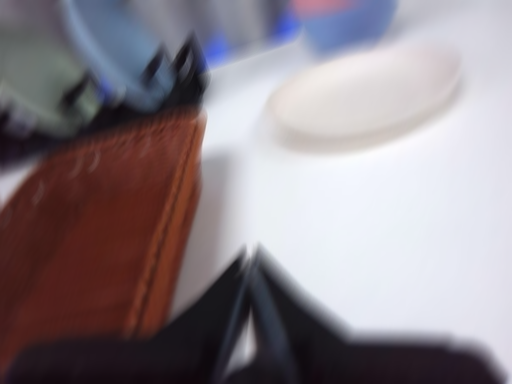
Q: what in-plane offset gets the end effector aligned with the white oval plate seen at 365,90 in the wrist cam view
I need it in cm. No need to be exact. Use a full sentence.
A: The end effector points straight at the white oval plate seen at 365,90 after shifting 13cm to the right and 2cm up.
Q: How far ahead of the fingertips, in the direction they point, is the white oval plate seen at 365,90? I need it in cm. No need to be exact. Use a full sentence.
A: Along the gripper's pointing direction, the white oval plate seen at 365,90 lies ahead of the fingertips by 35cm.
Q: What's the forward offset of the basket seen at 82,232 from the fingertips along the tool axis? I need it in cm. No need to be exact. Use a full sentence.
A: Along where the gripper points, the separation between its tips and the basket seen at 82,232 is 25cm.
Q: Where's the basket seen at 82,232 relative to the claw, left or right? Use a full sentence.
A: The lateral correction needed for the basket seen at 82,232 is to the left.
